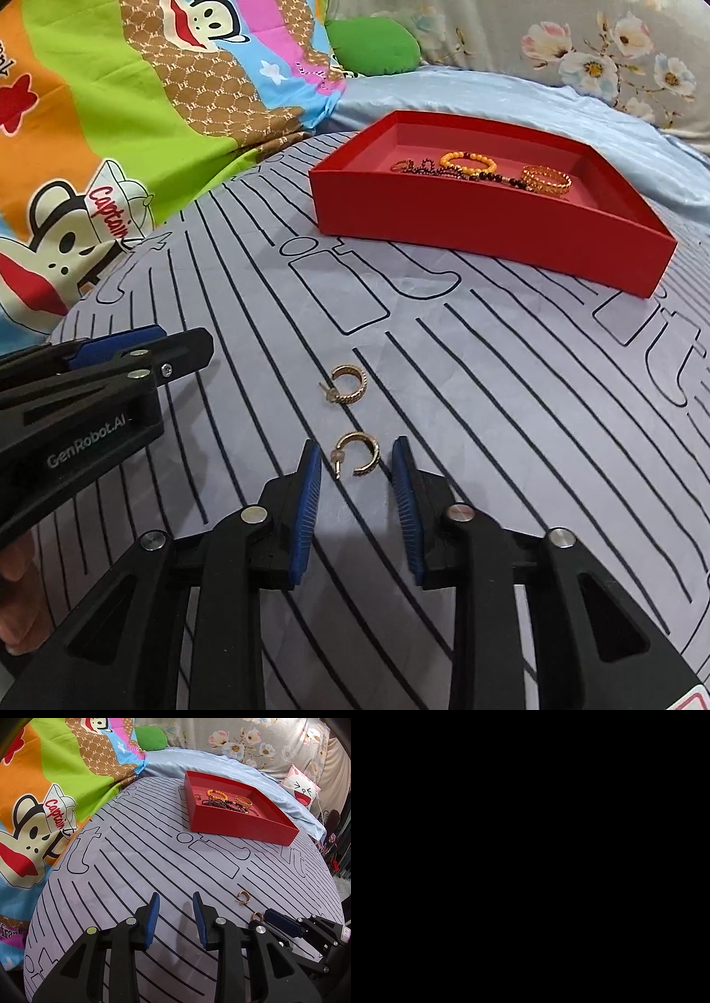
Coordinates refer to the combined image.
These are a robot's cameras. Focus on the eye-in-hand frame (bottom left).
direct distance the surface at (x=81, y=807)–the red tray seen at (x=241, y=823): 0.33 meters
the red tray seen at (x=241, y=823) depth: 0.19 meters
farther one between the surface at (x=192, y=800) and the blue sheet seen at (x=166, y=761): the blue sheet seen at (x=166, y=761)
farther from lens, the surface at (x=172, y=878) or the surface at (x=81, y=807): the surface at (x=81, y=807)
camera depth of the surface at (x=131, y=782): 0.39 meters
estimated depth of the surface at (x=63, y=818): 0.19 meters
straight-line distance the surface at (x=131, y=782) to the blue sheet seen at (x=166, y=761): 0.18 meters
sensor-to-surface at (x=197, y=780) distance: 0.35 meters
